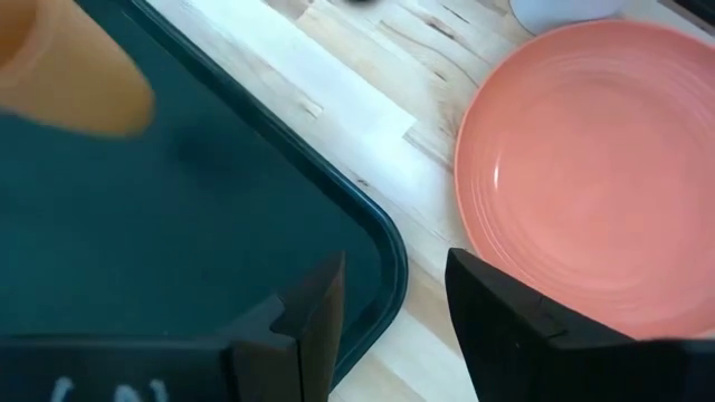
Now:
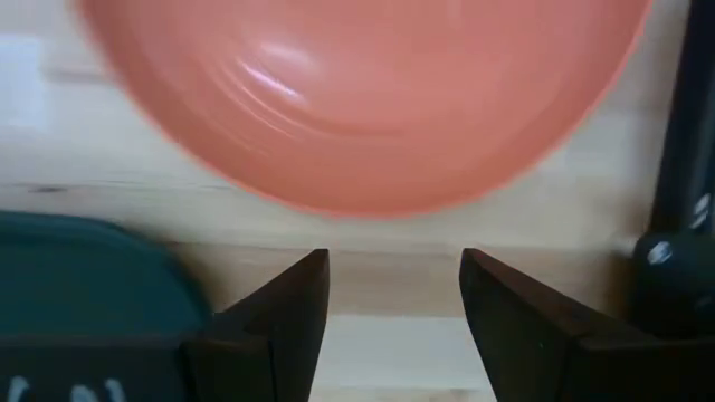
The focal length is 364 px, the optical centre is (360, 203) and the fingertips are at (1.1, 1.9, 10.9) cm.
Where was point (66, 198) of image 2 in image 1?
[369, 190]
